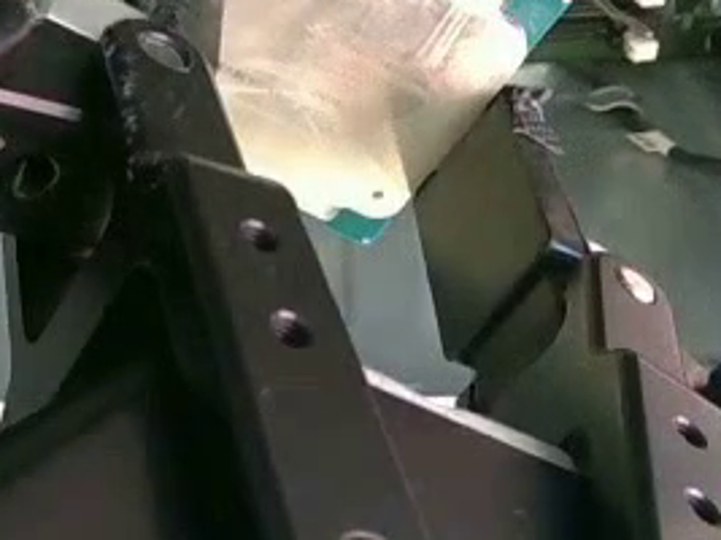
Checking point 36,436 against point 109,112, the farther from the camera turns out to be point 109,112.
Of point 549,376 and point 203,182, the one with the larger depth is point 549,376.
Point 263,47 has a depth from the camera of 6 in.
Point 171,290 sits 3 in from the camera.
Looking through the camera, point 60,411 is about 3 in away.
